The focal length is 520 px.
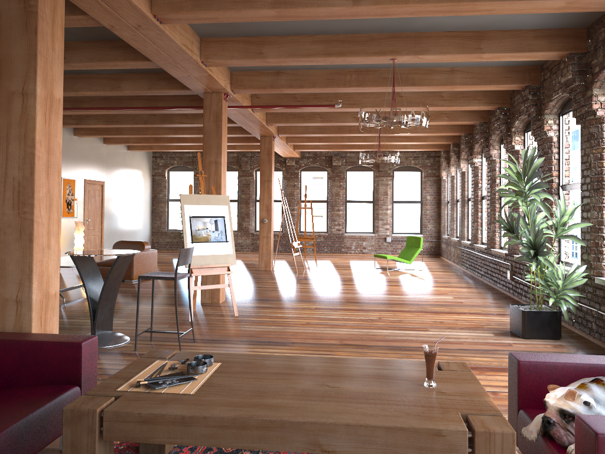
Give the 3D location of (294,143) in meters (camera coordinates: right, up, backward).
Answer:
(-0.21, 1.53, -13.62)

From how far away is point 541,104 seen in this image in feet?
23.4

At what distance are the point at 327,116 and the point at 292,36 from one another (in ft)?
14.5

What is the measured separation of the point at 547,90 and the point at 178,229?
13.0 metres

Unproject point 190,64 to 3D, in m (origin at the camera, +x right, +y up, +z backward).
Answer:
(-1.33, 1.64, -6.22)

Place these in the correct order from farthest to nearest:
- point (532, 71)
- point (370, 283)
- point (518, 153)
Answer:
point (370, 283), point (518, 153), point (532, 71)

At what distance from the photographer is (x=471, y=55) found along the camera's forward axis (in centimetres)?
589

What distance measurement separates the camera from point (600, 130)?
560cm

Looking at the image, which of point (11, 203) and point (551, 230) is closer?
point (11, 203)

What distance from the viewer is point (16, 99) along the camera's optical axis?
3.27 m

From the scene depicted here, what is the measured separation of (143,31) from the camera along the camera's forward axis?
509cm

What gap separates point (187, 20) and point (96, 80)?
3.60m

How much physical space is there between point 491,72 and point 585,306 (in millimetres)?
3336

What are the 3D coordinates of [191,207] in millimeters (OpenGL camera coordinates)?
(-1429, -57, -6752)

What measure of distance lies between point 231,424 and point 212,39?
199 inches

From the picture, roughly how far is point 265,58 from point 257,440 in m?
4.85

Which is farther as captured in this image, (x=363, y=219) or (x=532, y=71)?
(x=363, y=219)

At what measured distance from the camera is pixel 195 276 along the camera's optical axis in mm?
7034

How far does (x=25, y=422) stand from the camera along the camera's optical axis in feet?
8.05

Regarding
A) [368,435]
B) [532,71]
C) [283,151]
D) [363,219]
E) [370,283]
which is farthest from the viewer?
[363,219]

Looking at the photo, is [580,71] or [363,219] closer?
[580,71]

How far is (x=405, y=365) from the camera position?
272 centimetres

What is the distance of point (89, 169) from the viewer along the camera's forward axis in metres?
13.3
